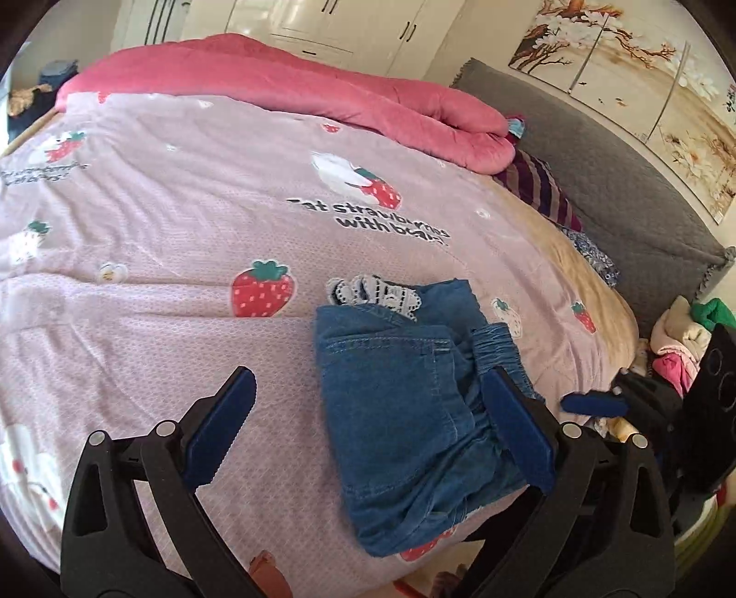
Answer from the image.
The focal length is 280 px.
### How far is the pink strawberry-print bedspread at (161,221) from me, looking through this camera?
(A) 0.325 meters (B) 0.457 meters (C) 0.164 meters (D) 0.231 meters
D

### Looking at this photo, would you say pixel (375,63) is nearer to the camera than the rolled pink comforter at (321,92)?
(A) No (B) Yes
A

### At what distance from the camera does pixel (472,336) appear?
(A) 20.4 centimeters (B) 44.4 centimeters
A

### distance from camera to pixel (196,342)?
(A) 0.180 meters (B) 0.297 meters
A

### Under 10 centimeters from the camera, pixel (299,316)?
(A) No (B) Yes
A

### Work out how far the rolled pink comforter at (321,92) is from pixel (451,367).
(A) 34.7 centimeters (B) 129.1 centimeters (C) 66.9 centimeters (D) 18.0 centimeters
C

